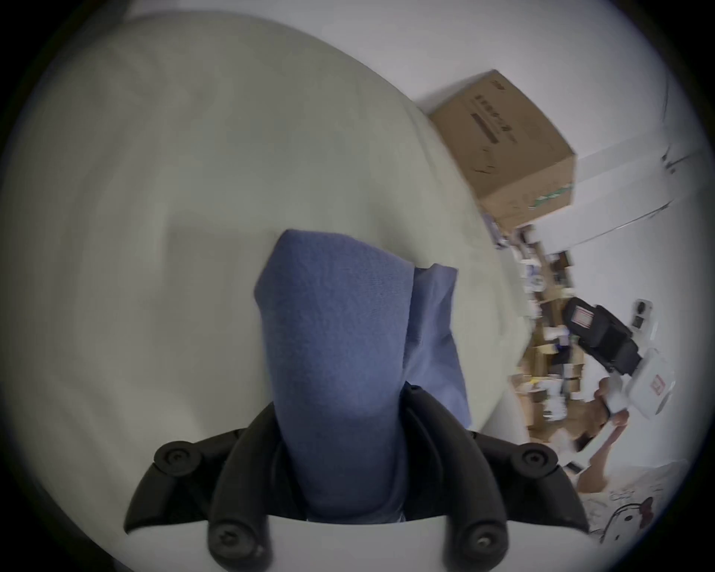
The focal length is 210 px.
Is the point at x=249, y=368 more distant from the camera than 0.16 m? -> No
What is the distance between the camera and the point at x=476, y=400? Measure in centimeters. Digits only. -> 28.1
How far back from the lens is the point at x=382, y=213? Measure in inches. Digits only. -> 9.8
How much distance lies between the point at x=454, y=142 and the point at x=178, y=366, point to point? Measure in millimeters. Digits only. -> 1134
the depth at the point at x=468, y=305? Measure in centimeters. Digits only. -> 33.7
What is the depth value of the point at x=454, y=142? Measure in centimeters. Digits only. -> 76.9
